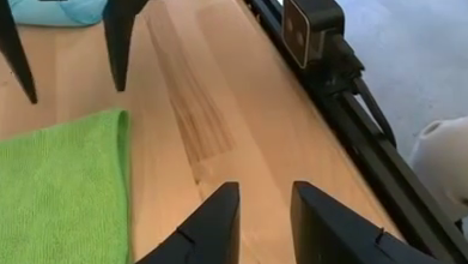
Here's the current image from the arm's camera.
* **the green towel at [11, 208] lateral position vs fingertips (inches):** 6.2 left
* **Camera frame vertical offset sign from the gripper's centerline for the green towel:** down
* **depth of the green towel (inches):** 10.4
